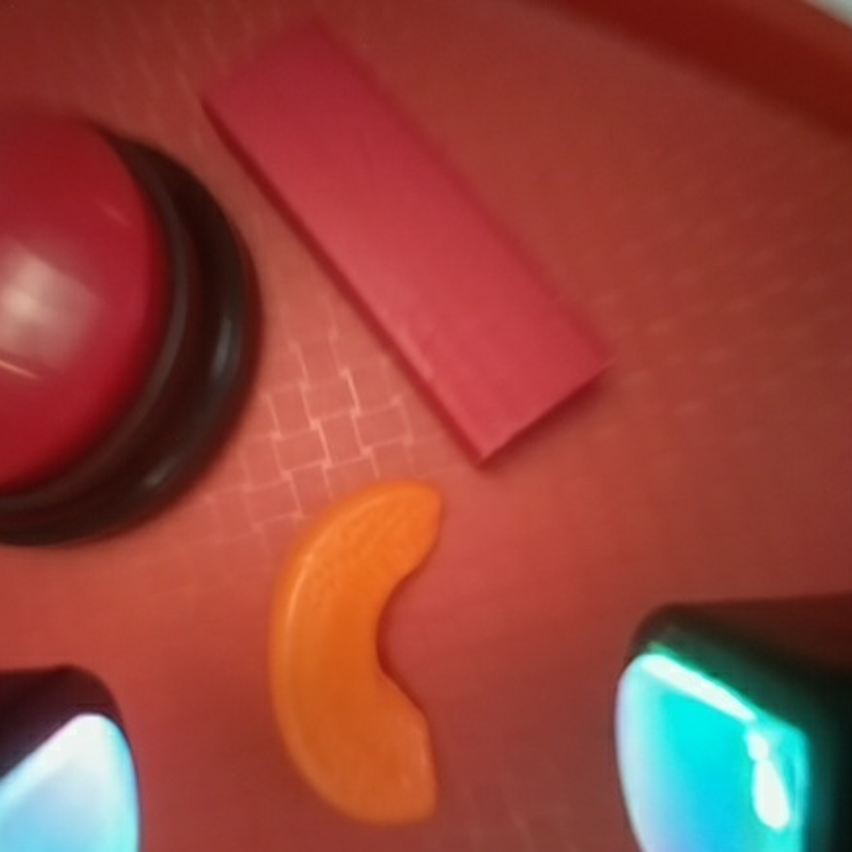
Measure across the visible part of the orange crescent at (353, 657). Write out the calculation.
Actual size ≈ 5.8 cm
Endpoints: (350, 815), (357, 491)
Size in pixels = √((357 − 350)² + (815 − 491)²) = 324 px
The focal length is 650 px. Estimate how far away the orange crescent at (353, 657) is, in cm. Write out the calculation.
Depth = focal length × actual size / size in pixels = 650 × 5.8 / 324 = 11.6 cm
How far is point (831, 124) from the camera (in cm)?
12.2
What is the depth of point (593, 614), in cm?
12.0
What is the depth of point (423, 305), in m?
0.115
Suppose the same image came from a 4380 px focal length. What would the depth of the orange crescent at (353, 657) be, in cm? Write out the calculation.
Depth = focal length × actual size / size in pixels = 4380 × 5.8 / 324 = 78.4 cm
